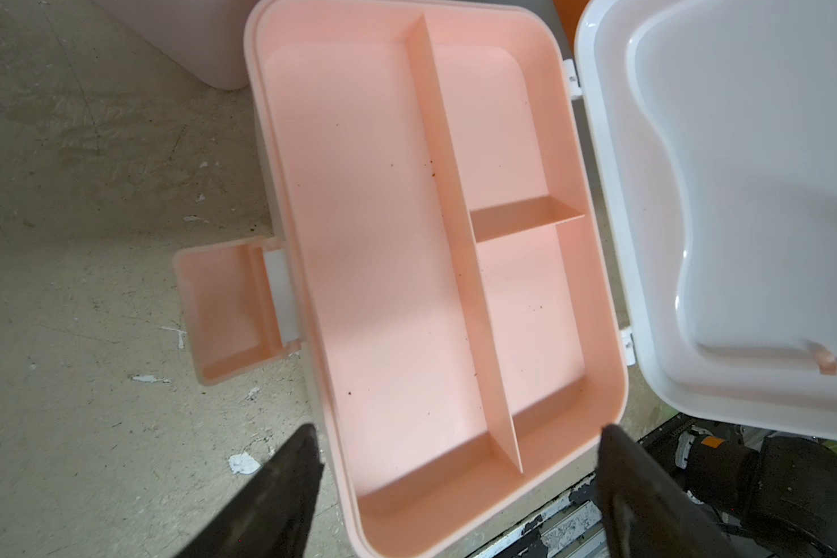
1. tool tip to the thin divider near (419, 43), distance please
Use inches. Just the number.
6.5
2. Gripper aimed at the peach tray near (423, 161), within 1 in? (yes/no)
no
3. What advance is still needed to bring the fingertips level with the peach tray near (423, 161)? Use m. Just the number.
0.127
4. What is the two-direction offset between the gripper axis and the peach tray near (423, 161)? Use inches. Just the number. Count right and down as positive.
-0.7, -1.2
